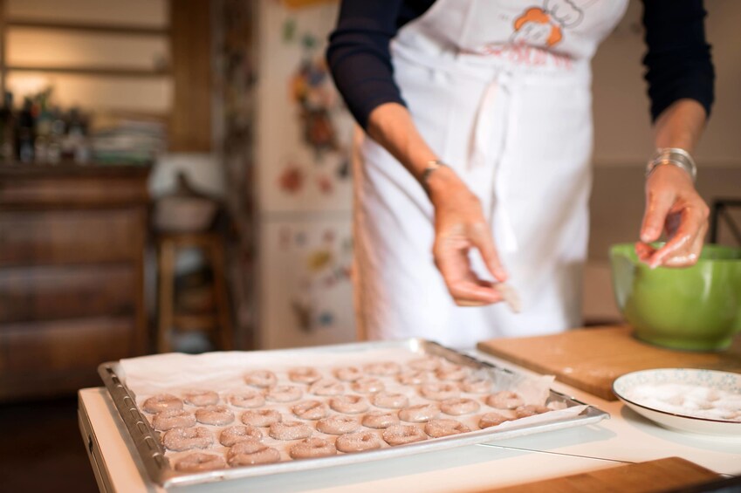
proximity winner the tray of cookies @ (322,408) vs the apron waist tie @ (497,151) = tray of cookies
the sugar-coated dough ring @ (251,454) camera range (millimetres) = 1056
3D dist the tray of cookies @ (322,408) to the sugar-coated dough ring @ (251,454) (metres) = 0.151
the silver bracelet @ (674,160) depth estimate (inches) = 56.4
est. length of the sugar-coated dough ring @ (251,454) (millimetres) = 50
